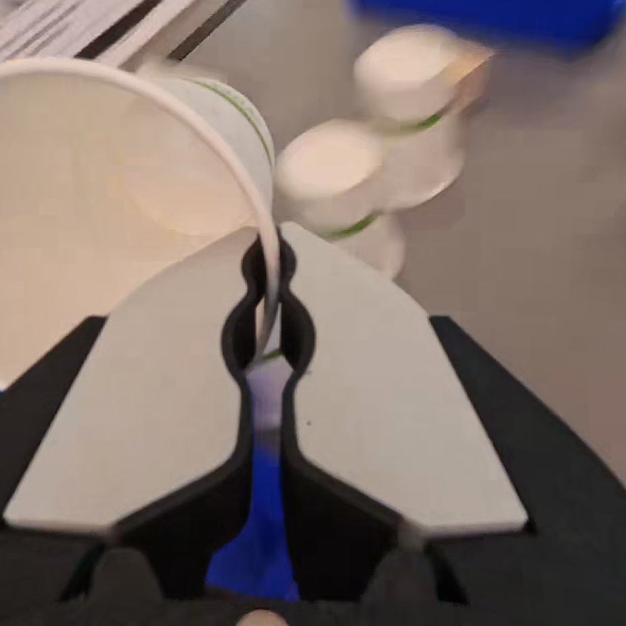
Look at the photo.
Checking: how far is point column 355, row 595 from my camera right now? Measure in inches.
12.0 in

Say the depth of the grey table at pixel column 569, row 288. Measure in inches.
15.8 in

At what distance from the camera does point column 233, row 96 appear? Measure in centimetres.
15.1 cm

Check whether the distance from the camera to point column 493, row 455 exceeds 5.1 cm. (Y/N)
Y

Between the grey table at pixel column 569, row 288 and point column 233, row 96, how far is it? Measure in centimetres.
32.4 cm

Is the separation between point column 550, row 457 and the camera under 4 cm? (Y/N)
N

